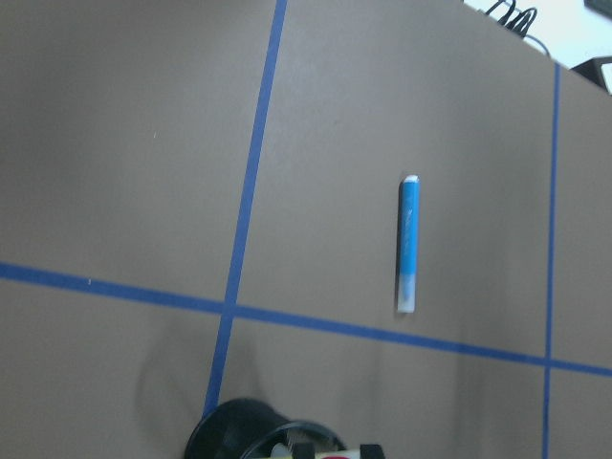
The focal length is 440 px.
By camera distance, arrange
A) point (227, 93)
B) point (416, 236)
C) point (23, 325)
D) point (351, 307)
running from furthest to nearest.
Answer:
1. point (416, 236)
2. point (351, 307)
3. point (227, 93)
4. point (23, 325)

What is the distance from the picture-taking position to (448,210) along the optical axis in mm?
478

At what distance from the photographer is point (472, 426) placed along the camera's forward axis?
0.450 metres

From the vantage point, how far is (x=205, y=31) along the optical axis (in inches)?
14.81

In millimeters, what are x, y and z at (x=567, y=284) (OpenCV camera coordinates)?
(328, 67, 555)

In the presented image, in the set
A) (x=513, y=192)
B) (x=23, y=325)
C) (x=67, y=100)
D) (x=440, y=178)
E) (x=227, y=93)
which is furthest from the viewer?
(x=513, y=192)

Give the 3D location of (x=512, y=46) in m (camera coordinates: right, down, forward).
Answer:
(0.265, -0.238, 0.569)

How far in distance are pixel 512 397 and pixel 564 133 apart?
0.356 meters

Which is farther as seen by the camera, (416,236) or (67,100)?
(416,236)

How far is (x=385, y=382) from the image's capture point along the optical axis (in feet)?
1.343

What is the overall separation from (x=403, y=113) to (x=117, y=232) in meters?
0.307

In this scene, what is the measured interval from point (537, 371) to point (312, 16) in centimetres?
45.8

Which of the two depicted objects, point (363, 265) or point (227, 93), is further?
point (363, 265)

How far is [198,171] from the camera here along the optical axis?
35.6 cm

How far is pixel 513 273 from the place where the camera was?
51.1cm

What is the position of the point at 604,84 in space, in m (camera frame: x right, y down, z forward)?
(0.483, -0.237, 0.713)

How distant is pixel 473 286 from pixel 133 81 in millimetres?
385

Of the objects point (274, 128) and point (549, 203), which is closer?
point (274, 128)

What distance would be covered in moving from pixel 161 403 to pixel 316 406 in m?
0.129

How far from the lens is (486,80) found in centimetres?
53.6

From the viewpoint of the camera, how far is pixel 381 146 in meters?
0.447

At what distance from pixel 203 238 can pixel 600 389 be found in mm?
534

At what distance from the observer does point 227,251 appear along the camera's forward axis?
358mm
